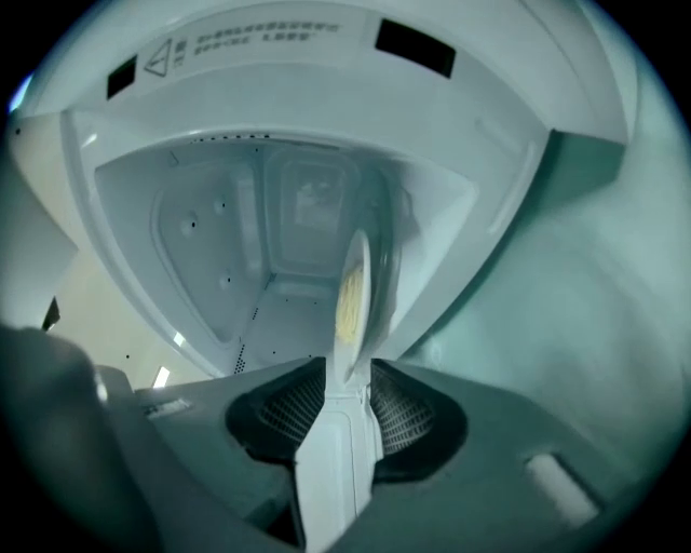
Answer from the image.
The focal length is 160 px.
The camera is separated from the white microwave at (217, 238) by 18.5 cm.
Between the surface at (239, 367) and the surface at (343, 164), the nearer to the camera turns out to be the surface at (239, 367).
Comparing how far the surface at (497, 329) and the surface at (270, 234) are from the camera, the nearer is the surface at (497, 329).
